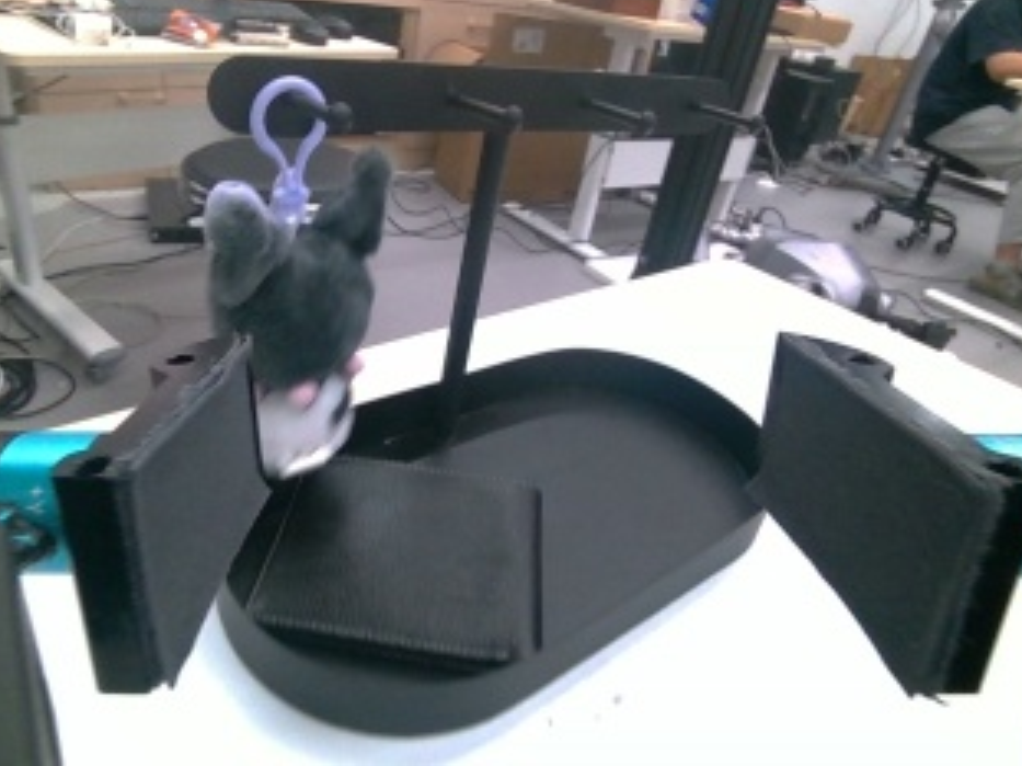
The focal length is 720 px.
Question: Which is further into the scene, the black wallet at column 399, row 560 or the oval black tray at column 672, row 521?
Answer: The oval black tray.

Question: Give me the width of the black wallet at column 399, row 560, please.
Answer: About 113 mm.

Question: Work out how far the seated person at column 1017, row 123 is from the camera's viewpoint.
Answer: About 2586 mm.

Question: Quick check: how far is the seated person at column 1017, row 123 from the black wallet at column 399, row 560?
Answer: About 3257 mm.

